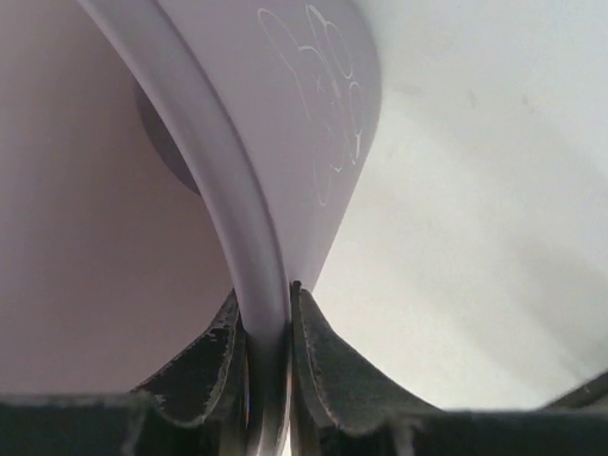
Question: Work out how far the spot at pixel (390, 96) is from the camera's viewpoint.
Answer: 13.8 inches, roughly.

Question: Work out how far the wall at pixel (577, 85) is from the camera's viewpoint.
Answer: 12.2 inches, roughly.

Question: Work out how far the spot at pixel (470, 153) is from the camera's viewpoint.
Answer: 13.6 inches, roughly.

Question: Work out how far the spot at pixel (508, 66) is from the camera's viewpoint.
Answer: 12.6 inches, roughly.

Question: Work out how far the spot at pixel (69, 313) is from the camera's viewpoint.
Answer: 10.3 inches, roughly.

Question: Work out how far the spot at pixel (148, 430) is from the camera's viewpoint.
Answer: 1.5 inches, roughly.

